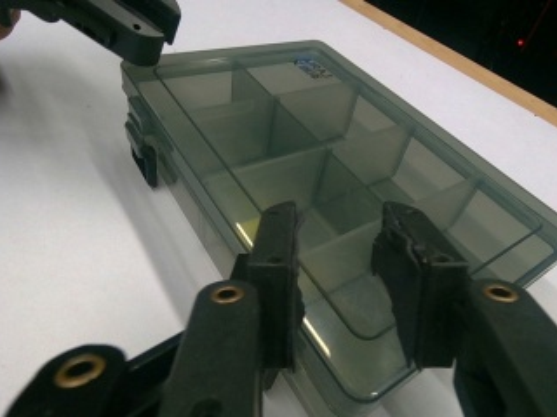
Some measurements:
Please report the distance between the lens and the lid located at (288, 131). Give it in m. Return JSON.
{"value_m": 0.206}
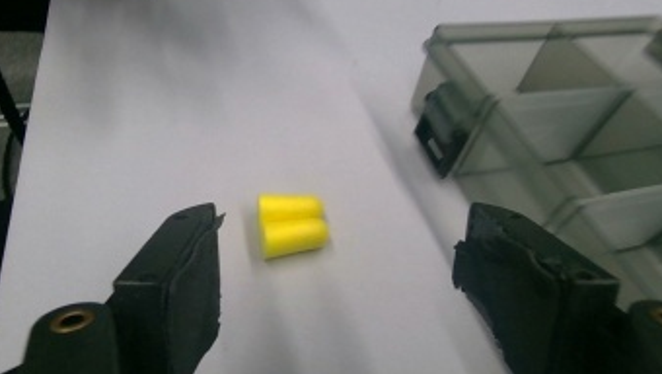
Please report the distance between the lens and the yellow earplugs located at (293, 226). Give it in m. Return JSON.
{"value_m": 0.148}
